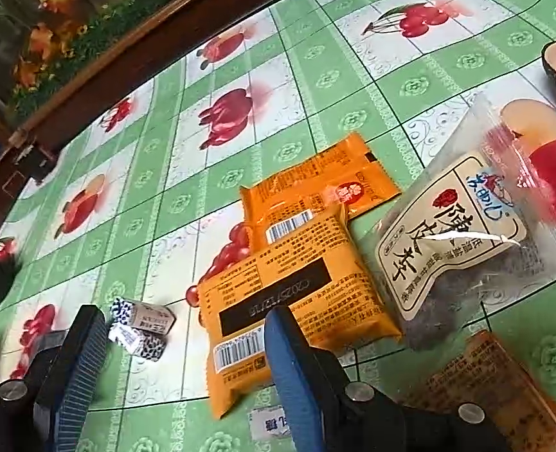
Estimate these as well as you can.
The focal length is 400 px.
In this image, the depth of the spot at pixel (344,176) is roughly 235 mm.
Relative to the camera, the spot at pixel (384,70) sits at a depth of 286 mm.
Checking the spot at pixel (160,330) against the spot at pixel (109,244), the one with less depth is the spot at pixel (160,330).
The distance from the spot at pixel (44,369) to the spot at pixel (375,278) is 146 mm.
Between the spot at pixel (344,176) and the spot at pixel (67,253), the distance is 300 mm.
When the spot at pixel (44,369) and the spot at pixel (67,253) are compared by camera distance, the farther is the spot at pixel (67,253).
